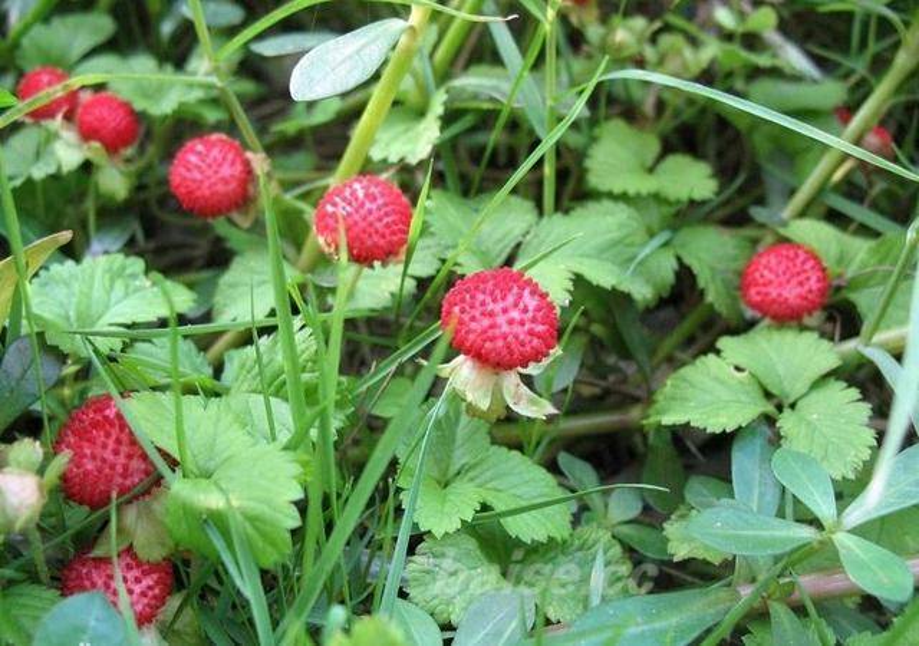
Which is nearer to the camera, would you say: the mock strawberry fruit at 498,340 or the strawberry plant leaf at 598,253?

The mock strawberry fruit.

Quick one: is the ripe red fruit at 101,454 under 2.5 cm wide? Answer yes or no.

Yes.

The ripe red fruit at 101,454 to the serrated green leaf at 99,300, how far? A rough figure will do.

3 cm.

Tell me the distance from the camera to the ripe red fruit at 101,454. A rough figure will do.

19 cm.

